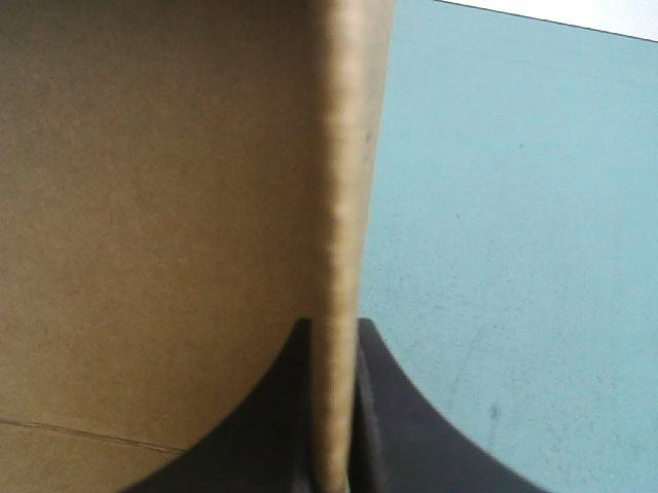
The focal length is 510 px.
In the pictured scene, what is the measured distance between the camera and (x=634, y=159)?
439 millimetres

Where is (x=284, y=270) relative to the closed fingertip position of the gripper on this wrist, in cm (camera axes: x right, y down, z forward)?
(-1.6, -1.5, 5.4)

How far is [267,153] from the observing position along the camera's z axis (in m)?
0.167

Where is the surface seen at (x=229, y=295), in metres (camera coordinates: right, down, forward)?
(-0.035, 0.026, 0.181)

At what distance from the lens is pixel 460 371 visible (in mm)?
367

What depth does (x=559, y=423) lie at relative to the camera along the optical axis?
359mm

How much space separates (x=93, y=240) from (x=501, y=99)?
380 millimetres

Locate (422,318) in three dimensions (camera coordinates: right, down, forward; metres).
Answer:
(0.071, 0.072, 0.379)

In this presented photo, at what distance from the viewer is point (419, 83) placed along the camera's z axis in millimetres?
453

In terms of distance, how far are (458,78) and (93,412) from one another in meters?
0.390

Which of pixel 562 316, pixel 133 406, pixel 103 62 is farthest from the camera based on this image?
pixel 562 316

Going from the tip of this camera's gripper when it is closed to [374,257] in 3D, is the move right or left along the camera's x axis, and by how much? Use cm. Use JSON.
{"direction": "right", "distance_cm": 3.5}

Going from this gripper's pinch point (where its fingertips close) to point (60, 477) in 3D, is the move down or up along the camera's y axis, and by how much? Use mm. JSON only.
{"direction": "down", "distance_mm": 67}

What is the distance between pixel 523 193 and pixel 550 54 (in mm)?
147

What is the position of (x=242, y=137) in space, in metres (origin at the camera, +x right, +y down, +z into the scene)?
(-0.028, -0.028, 0.167)

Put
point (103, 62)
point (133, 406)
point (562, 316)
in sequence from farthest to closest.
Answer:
1. point (562, 316)
2. point (133, 406)
3. point (103, 62)

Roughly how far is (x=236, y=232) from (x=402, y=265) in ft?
0.779

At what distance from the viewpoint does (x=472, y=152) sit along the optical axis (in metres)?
0.432

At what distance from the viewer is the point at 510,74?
18.20 inches

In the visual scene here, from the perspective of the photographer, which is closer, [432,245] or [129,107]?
[129,107]

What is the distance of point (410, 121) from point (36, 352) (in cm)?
33.6

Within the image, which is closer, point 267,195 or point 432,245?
point 267,195

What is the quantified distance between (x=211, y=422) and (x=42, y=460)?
0.229ft

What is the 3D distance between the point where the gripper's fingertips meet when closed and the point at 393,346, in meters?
0.260

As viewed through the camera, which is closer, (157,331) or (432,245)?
(157,331)

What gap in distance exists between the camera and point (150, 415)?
193 millimetres

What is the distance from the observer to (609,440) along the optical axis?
14.04 inches
